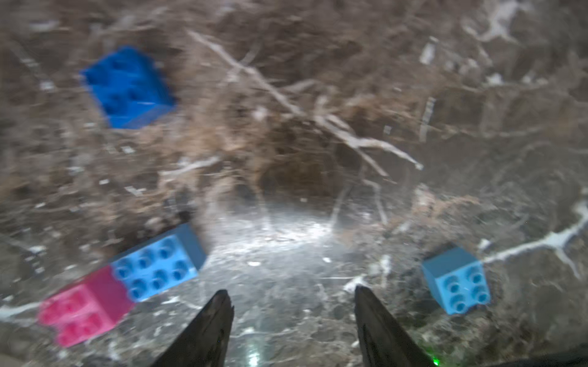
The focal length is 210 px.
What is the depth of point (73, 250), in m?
0.156
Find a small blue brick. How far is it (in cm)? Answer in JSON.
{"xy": [454, 270], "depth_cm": 14.5}
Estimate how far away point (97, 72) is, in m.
0.111
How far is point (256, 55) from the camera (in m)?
0.130
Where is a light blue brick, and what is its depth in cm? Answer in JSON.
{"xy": [168, 259], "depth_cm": 13.6}
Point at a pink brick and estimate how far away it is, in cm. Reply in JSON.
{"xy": [90, 305], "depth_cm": 12.1}
